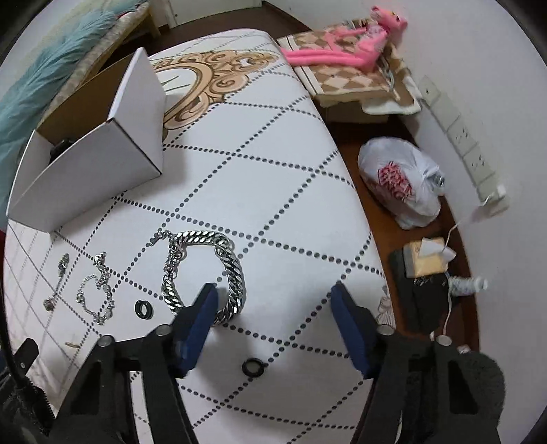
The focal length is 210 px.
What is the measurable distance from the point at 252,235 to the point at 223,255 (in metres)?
0.022

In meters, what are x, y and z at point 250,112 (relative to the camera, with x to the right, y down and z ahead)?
(-0.020, -0.095, 0.168)

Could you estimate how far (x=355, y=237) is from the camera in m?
0.131

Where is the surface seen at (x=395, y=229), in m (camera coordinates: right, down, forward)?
(0.369, 0.018, 0.575)

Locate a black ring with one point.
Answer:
(143,308)

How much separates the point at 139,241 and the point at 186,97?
0.151 metres

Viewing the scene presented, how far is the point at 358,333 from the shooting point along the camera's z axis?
7.1 centimetres

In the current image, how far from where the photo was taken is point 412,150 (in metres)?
0.492

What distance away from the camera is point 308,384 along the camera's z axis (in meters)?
0.103

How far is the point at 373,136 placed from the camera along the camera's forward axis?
675 millimetres

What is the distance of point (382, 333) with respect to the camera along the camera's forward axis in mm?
68

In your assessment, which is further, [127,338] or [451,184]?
[451,184]

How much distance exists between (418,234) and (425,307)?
22.8 centimetres

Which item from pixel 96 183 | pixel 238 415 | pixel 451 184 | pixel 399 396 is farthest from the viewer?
pixel 451 184

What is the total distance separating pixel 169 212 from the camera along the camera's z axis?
0.463 feet

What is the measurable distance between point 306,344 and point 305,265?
0.049 meters

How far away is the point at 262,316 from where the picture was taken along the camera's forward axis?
0.118 m

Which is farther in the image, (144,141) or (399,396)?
(144,141)
